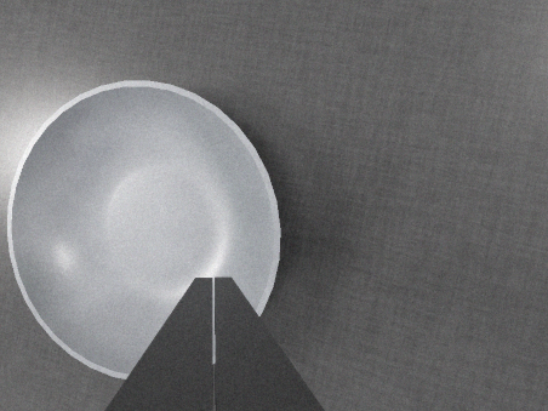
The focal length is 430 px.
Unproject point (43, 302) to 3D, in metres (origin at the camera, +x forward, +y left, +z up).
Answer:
(0.229, 0.129, -0.054)

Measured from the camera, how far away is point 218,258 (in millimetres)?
239

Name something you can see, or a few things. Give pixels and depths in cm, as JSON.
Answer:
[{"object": "bowl", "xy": [136, 217], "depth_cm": 24.5}]

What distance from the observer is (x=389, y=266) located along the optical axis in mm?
231

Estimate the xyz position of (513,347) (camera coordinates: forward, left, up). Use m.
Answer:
(0.226, -0.109, -0.065)

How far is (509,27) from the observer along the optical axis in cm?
21.3

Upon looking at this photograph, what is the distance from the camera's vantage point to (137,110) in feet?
0.733

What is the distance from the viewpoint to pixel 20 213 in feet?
0.742

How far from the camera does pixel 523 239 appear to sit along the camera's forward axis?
0.221 metres

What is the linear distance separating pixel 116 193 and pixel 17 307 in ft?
0.351

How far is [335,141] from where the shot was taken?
0.229 metres

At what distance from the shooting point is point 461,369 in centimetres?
23.0
